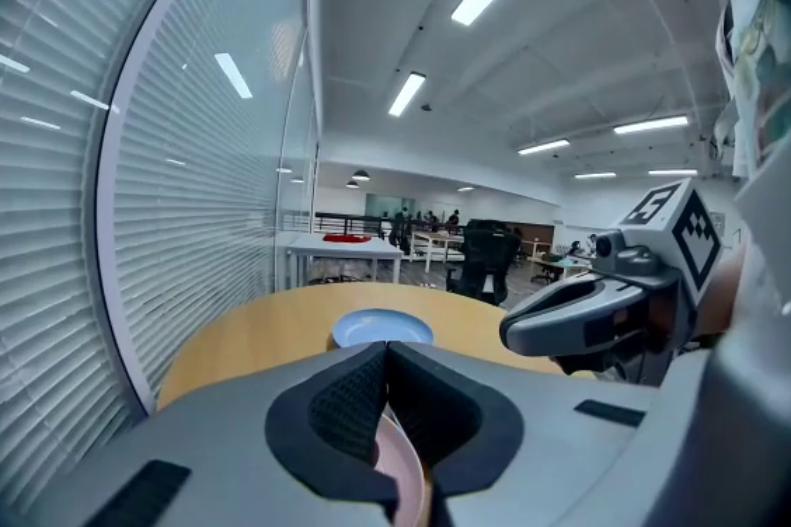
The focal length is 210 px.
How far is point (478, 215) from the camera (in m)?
6.300
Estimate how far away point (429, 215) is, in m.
6.215
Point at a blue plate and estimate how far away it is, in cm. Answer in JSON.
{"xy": [382, 330], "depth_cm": 54.2}
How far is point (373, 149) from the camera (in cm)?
455.9
